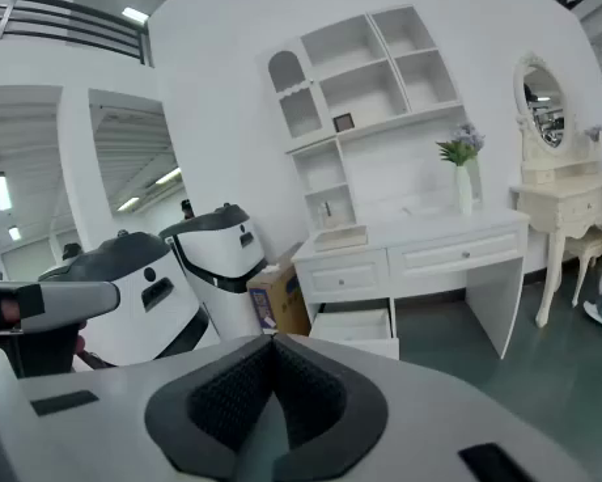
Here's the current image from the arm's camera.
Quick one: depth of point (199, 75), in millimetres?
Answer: 1234 millimetres
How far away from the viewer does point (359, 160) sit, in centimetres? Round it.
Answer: 120 centimetres
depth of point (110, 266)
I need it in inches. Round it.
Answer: 18 inches
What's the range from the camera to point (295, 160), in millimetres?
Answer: 1112 millimetres
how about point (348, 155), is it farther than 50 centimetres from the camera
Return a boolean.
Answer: True
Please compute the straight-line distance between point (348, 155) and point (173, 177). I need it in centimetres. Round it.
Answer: 422 centimetres
